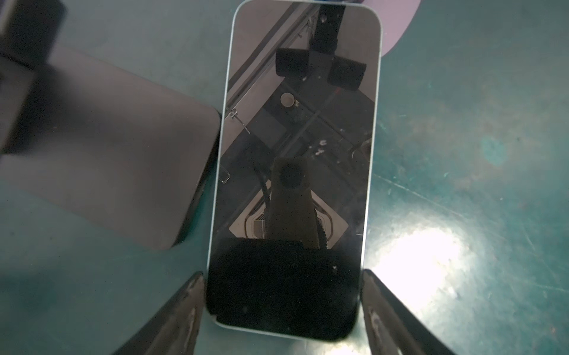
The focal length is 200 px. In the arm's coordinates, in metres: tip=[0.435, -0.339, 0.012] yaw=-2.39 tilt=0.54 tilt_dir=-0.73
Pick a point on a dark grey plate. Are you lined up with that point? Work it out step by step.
Dark grey plate: pixel (107, 169)
Going straight down, the gripper lands at: (279, 285)
Gap right in the picture ≈ -0.085 m
Gap up in the picture ≈ 0.052 m
Picture right, in the arm's axes = (cos(yaw), sin(yaw)) = (cos(-2.39), sin(-2.39)) = (-0.731, -0.683)
Picture up, in the arm's axes = (-sin(yaw), cos(yaw)) = (0.683, -0.731)
Move = gap right × picture right + gap up × picture up = -0.085 × (-0.731, -0.683) + 0.052 × (0.683, -0.731) = (0.098, 0.020) m
Target = tip + move = (0.435, -0.339) + (0.098, 0.020) = (0.533, -0.319) m
Distance to move = √(0.098² + 0.020²) = 0.100 m
Lined up (within 0.02 m)? 0.100 ≥ 0.02, so no
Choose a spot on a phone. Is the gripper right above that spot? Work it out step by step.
Phone: pixel (295, 138)
Going straight down, the gripper lands at: (279, 285)
Gap right in the picture ≈ 0.008 m
Gap up in the picture ≈ 0.065 m
Picture right, in the arm's axes = (cos(yaw), sin(yaw)) = (cos(-2.39), sin(-2.39)) = (-0.731, -0.683)
Picture up, in the arm's axes = (-sin(yaw), cos(yaw)) = (0.683, -0.731)
Move = gap right × picture right + gap up × picture up = 0.008 × (-0.731, -0.683) + 0.065 × (0.683, -0.731) = (0.039, -0.053) m
Target = tip + move = (0.435, -0.339) + (0.039, -0.053) = (0.474, -0.392) m
Distance to move = √(0.039² + (-0.053)²) = 0.066 m
Lined up (within 0.02 m)? 0.066 ≥ 0.02, so no
